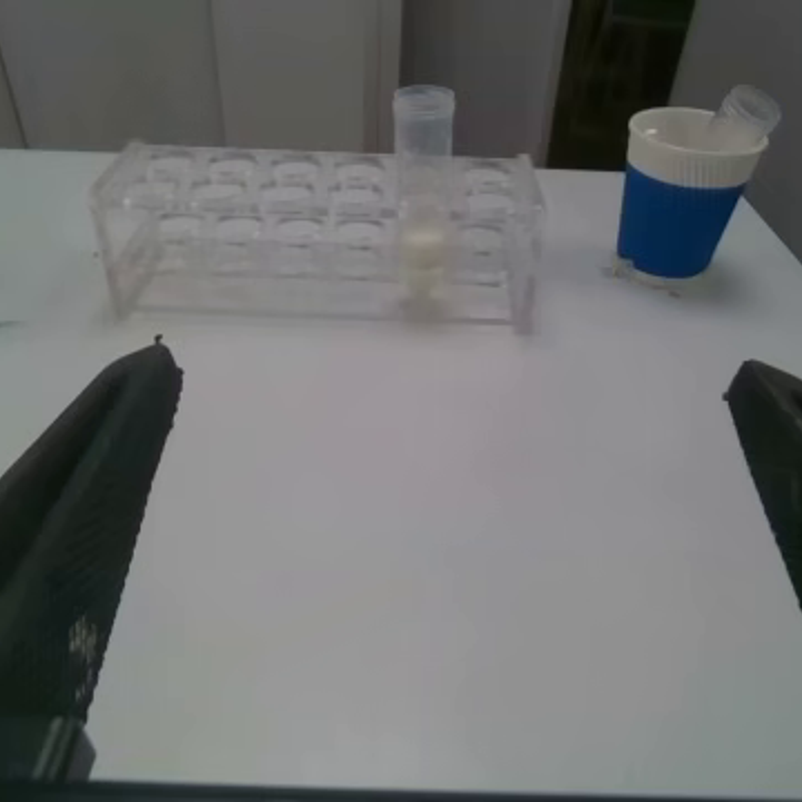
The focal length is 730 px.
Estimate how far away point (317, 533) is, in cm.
29.8
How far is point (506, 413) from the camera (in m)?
0.360
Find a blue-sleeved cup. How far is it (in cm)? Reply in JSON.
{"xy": [689, 179], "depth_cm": 40.5}
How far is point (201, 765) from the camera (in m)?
0.226
